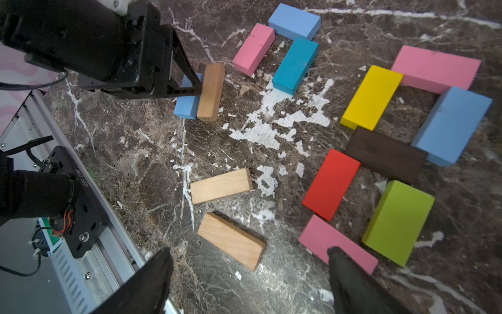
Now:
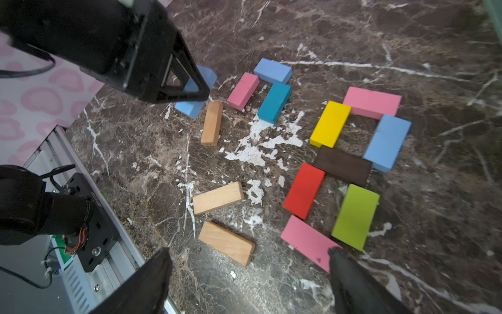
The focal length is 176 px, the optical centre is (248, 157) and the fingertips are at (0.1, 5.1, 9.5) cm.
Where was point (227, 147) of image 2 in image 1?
[232, 123]
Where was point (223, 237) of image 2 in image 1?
[227, 234]
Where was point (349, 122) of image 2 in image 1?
[395, 97]
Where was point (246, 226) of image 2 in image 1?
[255, 221]
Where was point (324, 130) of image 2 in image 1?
[362, 106]
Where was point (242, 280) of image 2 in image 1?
[249, 283]
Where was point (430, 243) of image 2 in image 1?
[495, 262]
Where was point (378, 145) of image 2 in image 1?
[438, 130]
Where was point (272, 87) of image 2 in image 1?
[291, 45]
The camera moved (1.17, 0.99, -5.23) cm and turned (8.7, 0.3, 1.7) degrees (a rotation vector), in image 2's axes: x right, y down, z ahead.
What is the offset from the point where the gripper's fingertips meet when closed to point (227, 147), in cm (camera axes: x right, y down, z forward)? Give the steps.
Match in image 1: (232, 123)
Lens distortion: small
Without the rotation = (232, 123) rotated by (-8.7, -0.3, -1.7) degrees = (231, 151)
Disparity in x = 231 - 227 = 4 px, too small to triangulate
Depth by eye ~ 29.1 cm
Right of the camera ~ -3.5 cm
Down from the camera ~ -1.5 cm
From the fingertips = (right, down, depth) - fingertips = (-3.5, -1.5, 29.1) - (0.1, 5.1, 9.5) = (-3.6, -6.6, 19.6) cm
Would closing now pinch that exact spot? no
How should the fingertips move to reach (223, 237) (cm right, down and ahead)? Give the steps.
Match in image 1: (227, 234)
Lens distortion: small
Without the rotation = (227, 234) rotated by (-8.7, -0.3, -1.7) degrees = (227, 269)
Disparity in y = 269 - 237 = 32 px
Pixels from centre = 269 - 157 = 112 px
Depth = (focal length * move down - pixels from centre * move ahead) / disparity = (176 * 0.99 - 112 * (-5.23)) / 32 = (174.24 - (-585.76)) / 32 = 760 / 32 = 23.8 cm
Right of the camera ~ -3.4 cm
Down from the camera ~ 10.0 cm
From the fingertips = (right, down, depth) - fingertips = (-3.4, 10.0, 23.8) - (0.1, 5.1, 9.5) = (-3.5, 4.9, 14.3) cm
Would closing now pinch that exact spot? no
